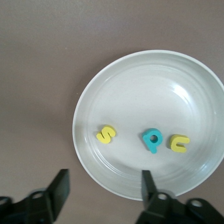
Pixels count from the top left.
In end-effector coordinates, the vertical delta from the gripper's pointing axis to the beige plate at <154, 93> is 3.0 in up.
The lateral move that lines the hand up with the beige plate at <154, 93> is 2.3 in to the right.
The forward offset of the beige plate at <154, 93> from the gripper's fingertips along the tool axis is 3.0 in.
